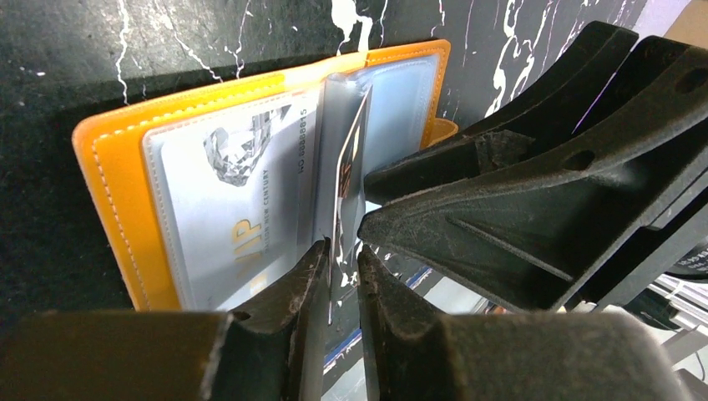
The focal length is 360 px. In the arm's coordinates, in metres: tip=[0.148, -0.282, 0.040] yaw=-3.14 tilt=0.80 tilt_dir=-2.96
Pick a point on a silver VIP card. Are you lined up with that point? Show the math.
Silver VIP card: pixel (234, 200)
Spot straight below the gripper: (318, 228)
Offset right in the picture ≈ -0.033 m
Offset up in the picture ≈ 0.037 m
Picture right, in the arm's axes = (cos(yaw), sin(yaw)) = (cos(-3.14), sin(-3.14)) = (-1.000, -0.002)
Picture up, in the arm's axes = (-sin(yaw), cos(yaw)) = (0.002, -1.000)
Move = offset right × picture right + offset up × picture up = -0.033 × (-1.000, -0.002) + 0.037 × (0.002, -1.000) = (0.033, -0.037) m
New position = tip + move = (0.148, -0.282) + (0.033, -0.037) = (0.181, -0.319) m
Distance to move = √(0.033² + (-0.037)²) = 0.050 m
Lined up (within 0.02 m)? 0.050 ≥ 0.02, so no
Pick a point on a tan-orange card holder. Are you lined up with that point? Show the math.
Tan-orange card holder: pixel (108, 167)
Spot straight below the gripper: (318, 228)
Offset right in the picture ≈ -0.060 m
Offset up in the picture ≈ 0.064 m
Picture right, in the arm's axes = (cos(yaw), sin(yaw)) = (cos(-3.14), sin(-3.14)) = (-1.000, -0.002)
Picture up, in the arm's axes = (-sin(yaw), cos(yaw)) = (0.002, -1.000)
Move = offset right × picture right + offset up × picture up = -0.060 × (-1.000, -0.002) + 0.064 × (0.002, -1.000) = (0.060, -0.064) m
New position = tip + move = (0.148, -0.282) + (0.060, -0.064) = (0.208, -0.346) m
Distance to move = √(0.060² + (-0.064)²) = 0.088 m
Lined up (within 0.02 m)? 0.088 ≥ 0.02, so no
